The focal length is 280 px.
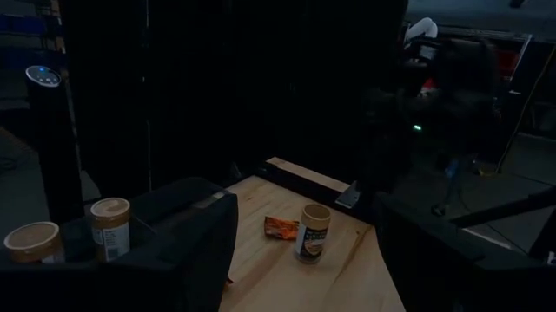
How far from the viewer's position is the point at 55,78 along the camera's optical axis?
116.3 centimetres

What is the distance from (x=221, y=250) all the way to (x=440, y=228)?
62mm

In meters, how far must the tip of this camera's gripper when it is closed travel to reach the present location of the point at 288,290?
0.46

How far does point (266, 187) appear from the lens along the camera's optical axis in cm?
85.8

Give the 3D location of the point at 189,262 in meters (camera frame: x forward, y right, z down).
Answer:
(0.063, -0.020, 0.024)

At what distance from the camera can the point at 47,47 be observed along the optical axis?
11.874 feet

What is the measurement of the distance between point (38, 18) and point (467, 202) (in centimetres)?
529.5

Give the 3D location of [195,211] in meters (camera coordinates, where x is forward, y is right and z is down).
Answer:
(0.675, -0.202, 0.127)

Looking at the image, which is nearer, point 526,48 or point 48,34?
point 526,48

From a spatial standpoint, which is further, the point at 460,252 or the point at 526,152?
the point at 526,152

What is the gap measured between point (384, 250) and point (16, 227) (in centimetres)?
229.4

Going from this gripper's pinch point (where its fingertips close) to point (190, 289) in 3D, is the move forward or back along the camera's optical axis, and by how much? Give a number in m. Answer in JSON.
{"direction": "back", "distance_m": 0.045}

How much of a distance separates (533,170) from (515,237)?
200.8 centimetres

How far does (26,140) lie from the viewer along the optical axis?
254.9 cm

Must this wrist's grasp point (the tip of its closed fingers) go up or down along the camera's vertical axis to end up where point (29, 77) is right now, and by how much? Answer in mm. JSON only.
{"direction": "up", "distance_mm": 338}

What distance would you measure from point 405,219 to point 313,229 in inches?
18.92

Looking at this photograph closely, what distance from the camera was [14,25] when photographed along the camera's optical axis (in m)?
3.38

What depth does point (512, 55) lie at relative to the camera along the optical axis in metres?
3.12

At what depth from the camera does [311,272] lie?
559mm

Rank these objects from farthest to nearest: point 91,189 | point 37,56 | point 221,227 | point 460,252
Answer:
point 37,56 > point 91,189 > point 221,227 > point 460,252

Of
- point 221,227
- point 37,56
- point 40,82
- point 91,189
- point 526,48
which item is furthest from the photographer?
point 37,56

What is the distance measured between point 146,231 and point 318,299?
32.8 cm

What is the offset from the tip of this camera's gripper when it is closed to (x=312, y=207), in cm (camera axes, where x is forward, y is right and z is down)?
(46.4, 5.5, 8.1)

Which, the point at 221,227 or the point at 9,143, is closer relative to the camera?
the point at 221,227

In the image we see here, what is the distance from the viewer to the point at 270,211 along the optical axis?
29.11 inches

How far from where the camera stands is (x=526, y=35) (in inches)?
119.35

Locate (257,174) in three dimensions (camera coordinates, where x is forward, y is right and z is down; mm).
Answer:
(918, -73, 53)
